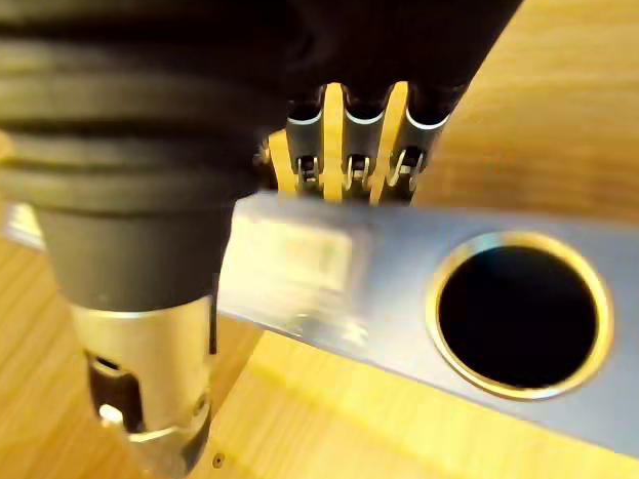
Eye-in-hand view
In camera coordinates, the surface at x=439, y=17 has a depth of 61 millimetres.
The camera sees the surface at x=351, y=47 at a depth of 65 millimetres.
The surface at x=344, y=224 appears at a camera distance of 123 millimetres.
